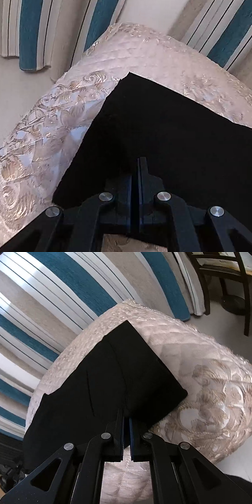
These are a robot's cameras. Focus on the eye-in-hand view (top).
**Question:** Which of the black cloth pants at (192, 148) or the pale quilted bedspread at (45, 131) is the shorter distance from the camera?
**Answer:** the pale quilted bedspread

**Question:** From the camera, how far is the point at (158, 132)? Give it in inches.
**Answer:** 6.8 inches

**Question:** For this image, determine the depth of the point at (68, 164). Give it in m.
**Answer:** 0.129 metres

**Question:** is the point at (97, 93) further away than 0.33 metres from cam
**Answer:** nope

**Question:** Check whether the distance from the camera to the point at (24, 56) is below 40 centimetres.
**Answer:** nope

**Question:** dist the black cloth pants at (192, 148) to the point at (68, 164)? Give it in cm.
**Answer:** 12.5 centimetres

